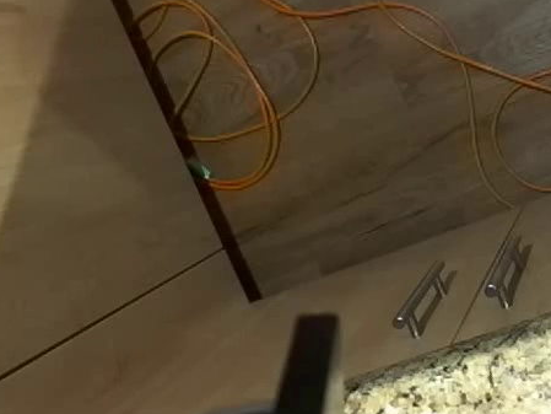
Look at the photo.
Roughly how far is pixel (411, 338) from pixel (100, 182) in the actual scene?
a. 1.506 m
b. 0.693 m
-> b
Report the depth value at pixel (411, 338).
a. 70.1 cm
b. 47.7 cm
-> a
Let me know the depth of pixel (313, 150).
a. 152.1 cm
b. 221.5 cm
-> a
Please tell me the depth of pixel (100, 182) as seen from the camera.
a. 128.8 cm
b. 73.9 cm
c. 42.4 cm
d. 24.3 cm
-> a
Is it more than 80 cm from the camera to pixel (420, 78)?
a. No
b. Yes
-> b
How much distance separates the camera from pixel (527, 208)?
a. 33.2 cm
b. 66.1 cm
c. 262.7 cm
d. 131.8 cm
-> d
